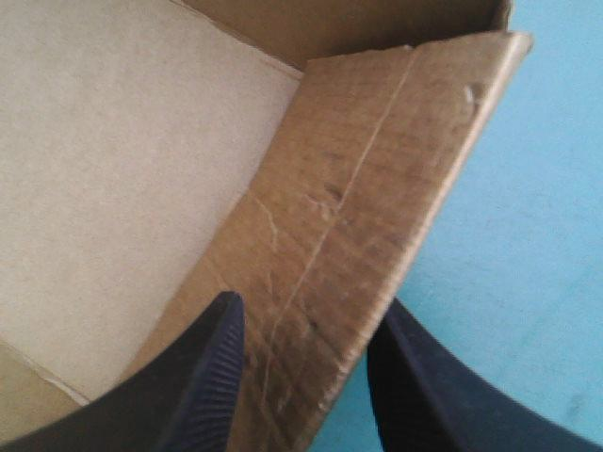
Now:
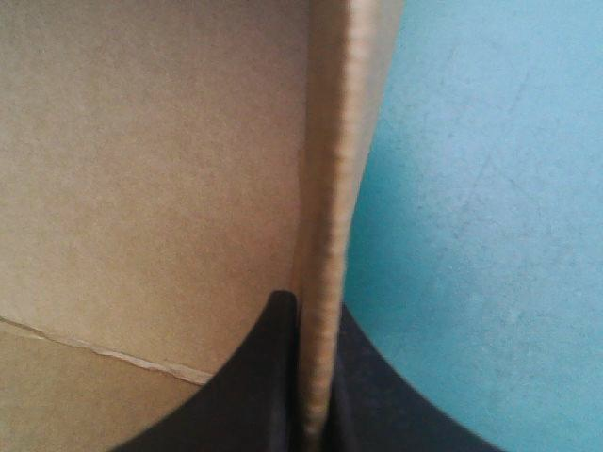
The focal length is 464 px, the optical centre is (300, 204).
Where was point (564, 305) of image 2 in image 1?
hidden
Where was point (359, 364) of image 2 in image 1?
on the gripper
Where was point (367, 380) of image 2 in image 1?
on the gripper
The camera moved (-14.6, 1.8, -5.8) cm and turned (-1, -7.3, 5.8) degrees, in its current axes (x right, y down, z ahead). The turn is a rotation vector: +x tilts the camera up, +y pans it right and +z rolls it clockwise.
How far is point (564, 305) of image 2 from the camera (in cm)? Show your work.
Match in image 1: hidden, so can't triangulate
Depth ~ 26.2 cm
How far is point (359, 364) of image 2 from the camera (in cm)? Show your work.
Match in image 1: it moves with the camera, so can't triangulate
Depth ~ 8.4 cm
